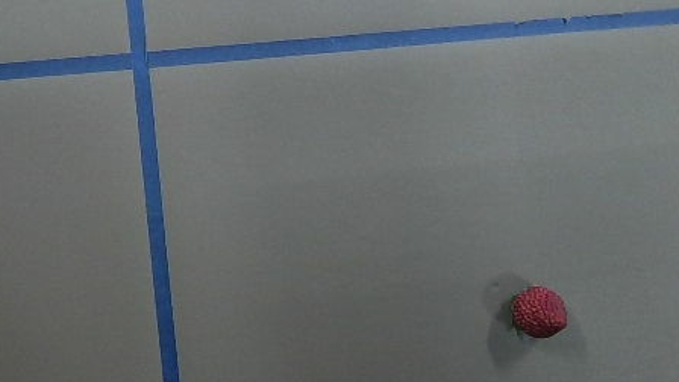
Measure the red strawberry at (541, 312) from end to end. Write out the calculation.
Actual span: about 3.0 cm
Opposite edges: (513, 312), (566, 312)
Apparent span = 566 - 513 = 53 px
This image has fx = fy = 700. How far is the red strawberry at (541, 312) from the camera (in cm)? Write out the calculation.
Depth = focal length * actual span / apparent span = 700 * 3.0 / 53 = 39.6 cm
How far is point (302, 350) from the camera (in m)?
0.43
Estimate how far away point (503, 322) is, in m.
0.44
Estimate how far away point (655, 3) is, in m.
0.45
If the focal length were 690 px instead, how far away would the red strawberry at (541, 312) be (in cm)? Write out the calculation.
Depth = focal length * actual span / apparent span = 690 * 3.0 / 53 = 39.1 cm
